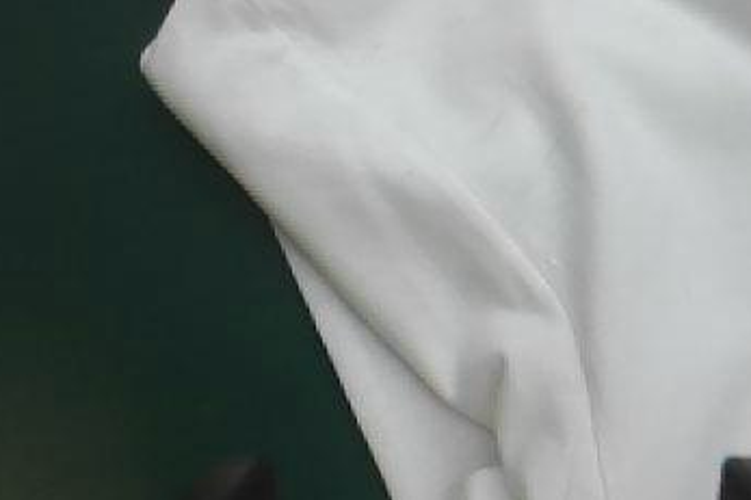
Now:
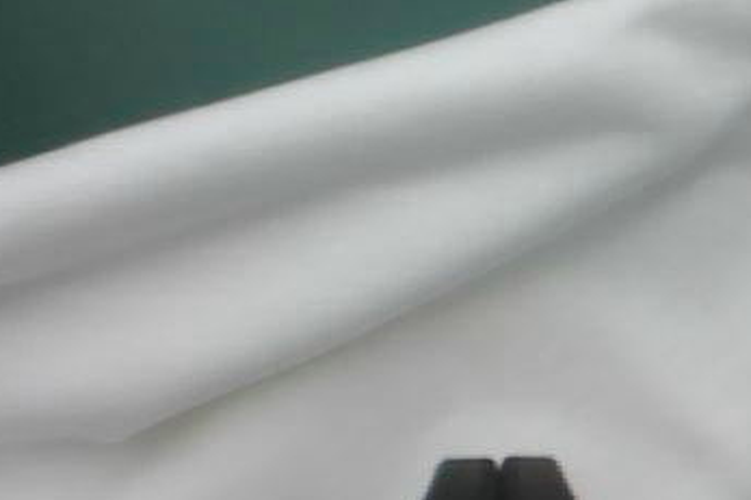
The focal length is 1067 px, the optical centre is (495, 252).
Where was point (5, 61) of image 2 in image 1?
out of view
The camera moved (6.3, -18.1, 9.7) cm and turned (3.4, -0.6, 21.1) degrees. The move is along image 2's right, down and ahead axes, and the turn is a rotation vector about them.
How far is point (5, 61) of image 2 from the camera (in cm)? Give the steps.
Match in image 1: out of view, so can't triangulate
Depth: about 22.9 cm
